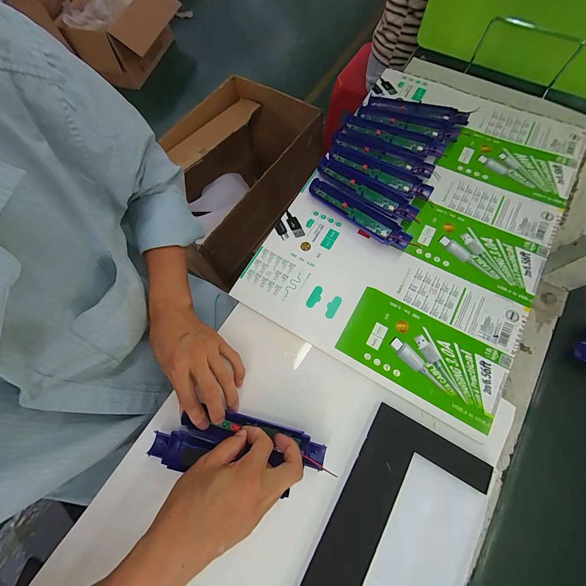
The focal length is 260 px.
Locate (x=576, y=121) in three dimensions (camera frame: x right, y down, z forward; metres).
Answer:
(0.508, -0.308, 0.474)

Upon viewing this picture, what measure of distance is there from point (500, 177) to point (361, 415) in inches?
17.53

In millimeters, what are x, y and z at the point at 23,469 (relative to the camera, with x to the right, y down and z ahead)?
(-212, 138, 208)

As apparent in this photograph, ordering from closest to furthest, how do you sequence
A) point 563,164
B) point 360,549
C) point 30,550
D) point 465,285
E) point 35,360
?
point 35,360
point 360,549
point 465,285
point 563,164
point 30,550

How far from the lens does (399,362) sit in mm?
349

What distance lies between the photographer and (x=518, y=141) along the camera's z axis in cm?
46.4

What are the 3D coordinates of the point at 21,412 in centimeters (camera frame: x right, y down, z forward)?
(-23.4, 10.2, 22.6)

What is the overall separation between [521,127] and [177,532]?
0.743 meters

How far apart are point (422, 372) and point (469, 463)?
0.342ft

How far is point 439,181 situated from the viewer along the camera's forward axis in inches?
16.60

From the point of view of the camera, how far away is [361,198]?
1.348ft

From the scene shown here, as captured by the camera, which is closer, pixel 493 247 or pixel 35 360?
pixel 35 360

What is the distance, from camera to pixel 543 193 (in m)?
0.427

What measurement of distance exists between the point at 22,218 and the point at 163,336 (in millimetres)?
175

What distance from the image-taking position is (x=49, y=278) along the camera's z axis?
0.715 feet

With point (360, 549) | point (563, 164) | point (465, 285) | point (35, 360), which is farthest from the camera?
point (563, 164)

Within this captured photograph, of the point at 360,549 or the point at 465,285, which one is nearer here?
the point at 360,549

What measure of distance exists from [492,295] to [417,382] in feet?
0.550

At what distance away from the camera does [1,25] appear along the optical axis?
6.60 inches

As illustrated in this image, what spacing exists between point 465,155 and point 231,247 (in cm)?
58.8

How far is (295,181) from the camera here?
2.615 ft

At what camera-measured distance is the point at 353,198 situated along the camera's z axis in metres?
0.413

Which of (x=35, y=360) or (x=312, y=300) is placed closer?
(x=35, y=360)
